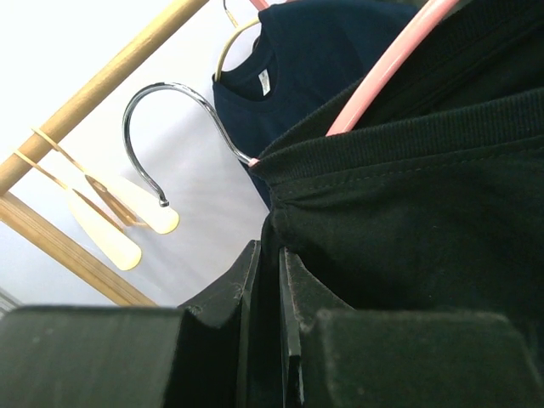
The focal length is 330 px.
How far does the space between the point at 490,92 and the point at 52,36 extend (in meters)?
0.71

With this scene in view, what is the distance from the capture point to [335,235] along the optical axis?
0.410ft

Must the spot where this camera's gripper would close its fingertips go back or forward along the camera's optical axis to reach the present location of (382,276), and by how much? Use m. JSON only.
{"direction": "back", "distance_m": 0.021}

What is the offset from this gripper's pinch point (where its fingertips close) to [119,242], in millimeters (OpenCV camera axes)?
(-150, 15, 177)

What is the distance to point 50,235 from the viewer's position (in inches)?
18.61

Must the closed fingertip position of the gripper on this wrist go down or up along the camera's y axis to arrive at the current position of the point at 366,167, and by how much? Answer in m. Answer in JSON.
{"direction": "up", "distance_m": 0.032}

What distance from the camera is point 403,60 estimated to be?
0.359ft

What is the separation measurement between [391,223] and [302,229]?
3.3cm

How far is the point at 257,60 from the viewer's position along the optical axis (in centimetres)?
50.5

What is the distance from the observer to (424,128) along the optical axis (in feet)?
0.34

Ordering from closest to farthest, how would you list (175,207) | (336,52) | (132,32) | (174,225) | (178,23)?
1. (174,225)
2. (336,52)
3. (178,23)
4. (132,32)
5. (175,207)

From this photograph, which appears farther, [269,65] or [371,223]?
[269,65]

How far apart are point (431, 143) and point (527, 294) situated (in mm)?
71

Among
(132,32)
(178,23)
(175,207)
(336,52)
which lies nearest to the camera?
(336,52)

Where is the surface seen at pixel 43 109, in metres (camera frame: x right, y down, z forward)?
(-0.428, -0.184, 0.607)

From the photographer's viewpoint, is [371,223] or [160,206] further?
[160,206]

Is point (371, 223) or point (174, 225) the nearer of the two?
point (371, 223)

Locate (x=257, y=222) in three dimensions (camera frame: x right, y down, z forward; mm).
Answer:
(-37, 31, 748)

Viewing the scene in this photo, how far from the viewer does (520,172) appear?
105mm

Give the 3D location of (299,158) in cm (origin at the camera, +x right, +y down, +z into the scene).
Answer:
(0.9, -1.8, 11.8)

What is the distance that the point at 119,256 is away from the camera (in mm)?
320

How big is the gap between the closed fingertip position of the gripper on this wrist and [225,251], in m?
0.62

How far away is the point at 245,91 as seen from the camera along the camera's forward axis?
1.863 ft

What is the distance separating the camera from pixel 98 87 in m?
0.43

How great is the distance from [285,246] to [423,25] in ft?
0.29

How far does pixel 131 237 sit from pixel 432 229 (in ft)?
2.27

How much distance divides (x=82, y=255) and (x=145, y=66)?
371 millimetres
